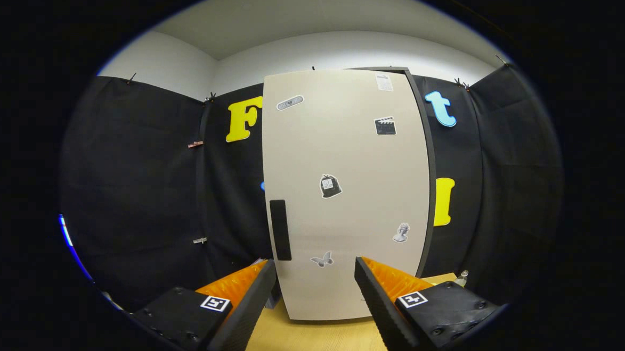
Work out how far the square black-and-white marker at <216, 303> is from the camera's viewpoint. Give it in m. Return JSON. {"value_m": 0.056}
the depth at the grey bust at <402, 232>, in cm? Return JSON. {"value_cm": 30.6}
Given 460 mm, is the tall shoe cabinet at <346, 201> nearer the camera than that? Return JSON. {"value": true}
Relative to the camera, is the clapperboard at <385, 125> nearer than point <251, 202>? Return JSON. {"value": true}
